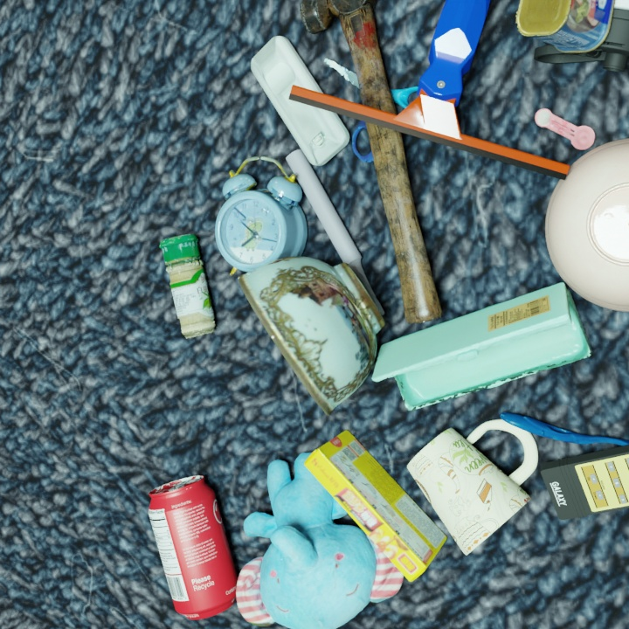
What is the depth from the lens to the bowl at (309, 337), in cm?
76.3
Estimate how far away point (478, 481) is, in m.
0.719
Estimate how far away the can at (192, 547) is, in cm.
88.6
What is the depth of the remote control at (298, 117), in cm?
80.2
